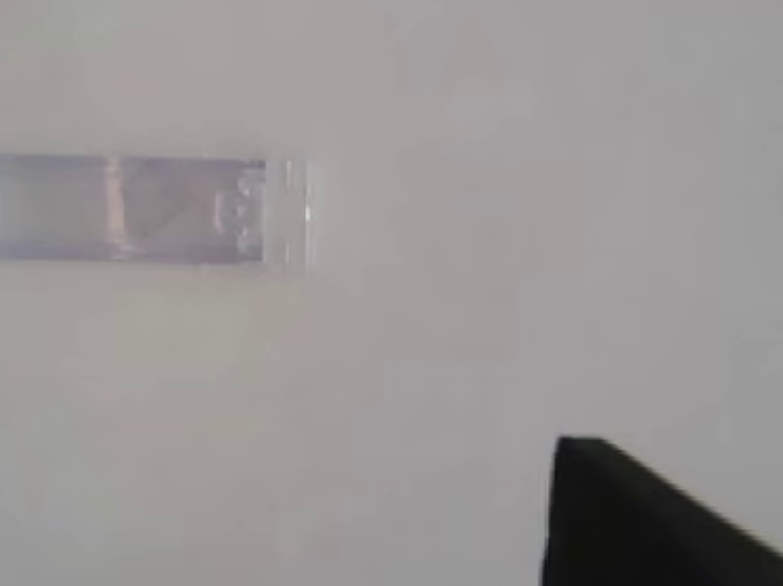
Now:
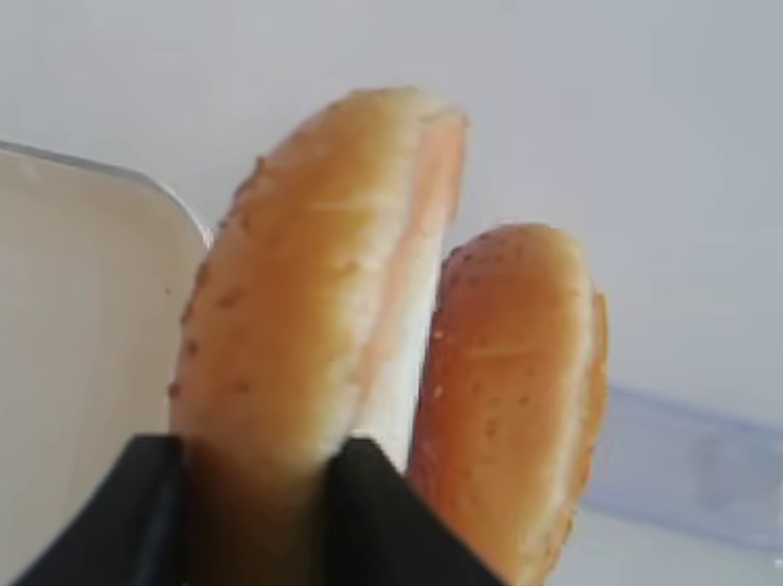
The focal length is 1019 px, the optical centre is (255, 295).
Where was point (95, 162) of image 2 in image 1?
out of view
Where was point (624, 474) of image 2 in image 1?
[66, 220]
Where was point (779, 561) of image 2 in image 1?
[202, 264]
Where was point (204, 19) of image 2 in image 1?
out of view
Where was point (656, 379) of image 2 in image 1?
[74, 139]
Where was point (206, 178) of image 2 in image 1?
out of view
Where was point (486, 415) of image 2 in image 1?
out of view
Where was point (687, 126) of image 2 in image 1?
out of view
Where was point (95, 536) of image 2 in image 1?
on the gripper
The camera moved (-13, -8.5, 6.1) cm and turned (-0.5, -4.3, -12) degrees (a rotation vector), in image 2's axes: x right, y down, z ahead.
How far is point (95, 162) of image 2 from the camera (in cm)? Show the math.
Same point in image 1: out of view, so can't triangulate
Depth by eye ≈ 28.4 cm
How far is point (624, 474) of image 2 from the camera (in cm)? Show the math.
Same point in image 1: (66, 220)
Lens distortion: small
Without the rotation = (66, 220) rotated by (0.5, 4.3, 12) degrees = (164, 183)
Shift in x = 164 - 624 = -460 px
Pixels from centre = 164 - 255 = -91 px
Depth = (focal length × move right - pixels from centre × move ahead) / shift = (1019 × (-13) - (-91) × 6.1) / (-460) = (-13247 - (-555.1)) / (-460) = -12691.9 / (-460) = 27.6 cm
